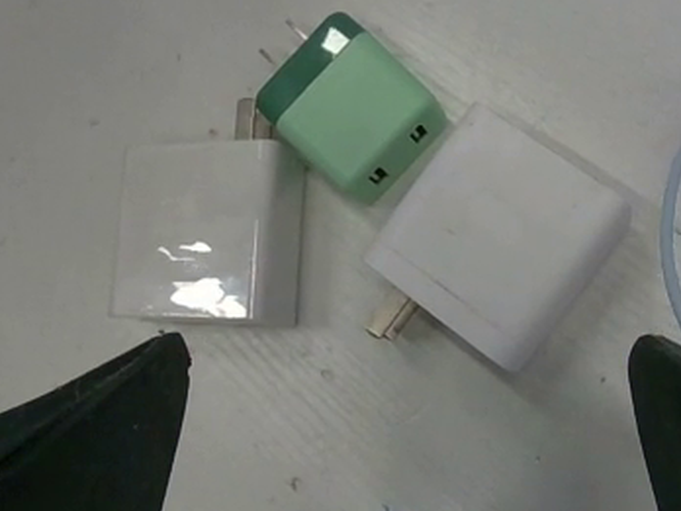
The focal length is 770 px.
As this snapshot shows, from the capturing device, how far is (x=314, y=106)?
23.4 cm

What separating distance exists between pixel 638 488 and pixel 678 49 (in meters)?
0.131

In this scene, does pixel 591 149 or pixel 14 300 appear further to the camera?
pixel 14 300

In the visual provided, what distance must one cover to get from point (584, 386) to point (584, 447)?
1.7 cm

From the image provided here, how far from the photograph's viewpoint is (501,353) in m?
0.199

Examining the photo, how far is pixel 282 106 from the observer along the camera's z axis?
0.237 metres

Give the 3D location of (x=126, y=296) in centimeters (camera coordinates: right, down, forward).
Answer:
(-6.5, 1.3, 24.4)

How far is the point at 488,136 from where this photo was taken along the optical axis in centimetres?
20.9

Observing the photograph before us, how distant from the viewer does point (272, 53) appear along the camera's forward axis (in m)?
0.273

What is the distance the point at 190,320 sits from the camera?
9.50 inches

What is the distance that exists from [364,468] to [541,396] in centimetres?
5.9

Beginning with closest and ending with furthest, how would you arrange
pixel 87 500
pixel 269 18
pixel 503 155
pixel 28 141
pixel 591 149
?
pixel 87 500
pixel 503 155
pixel 591 149
pixel 269 18
pixel 28 141

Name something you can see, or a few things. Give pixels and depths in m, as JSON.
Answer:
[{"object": "matte green charger", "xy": [351, 104], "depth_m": 0.231}, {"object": "matte white charger", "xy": [501, 235], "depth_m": 0.204}, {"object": "glossy white charger", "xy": [208, 235], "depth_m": 0.238}]

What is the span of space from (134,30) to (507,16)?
14.0cm

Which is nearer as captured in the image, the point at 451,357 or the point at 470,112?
the point at 470,112

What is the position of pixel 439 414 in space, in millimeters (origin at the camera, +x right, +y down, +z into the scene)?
(30, 48, 233)

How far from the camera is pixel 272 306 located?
23.7 cm

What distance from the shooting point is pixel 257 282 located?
232 mm
